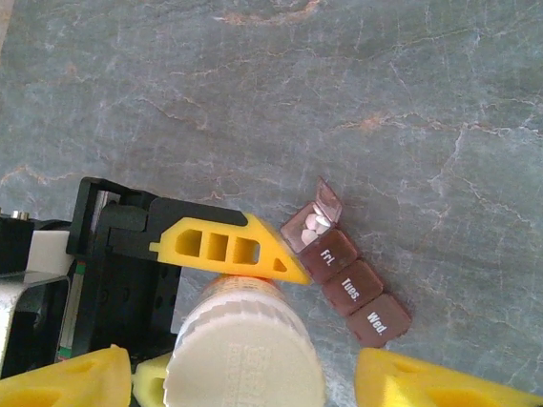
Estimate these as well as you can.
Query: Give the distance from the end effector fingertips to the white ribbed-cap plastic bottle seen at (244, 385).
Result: Around 0.5 cm, I'd say.
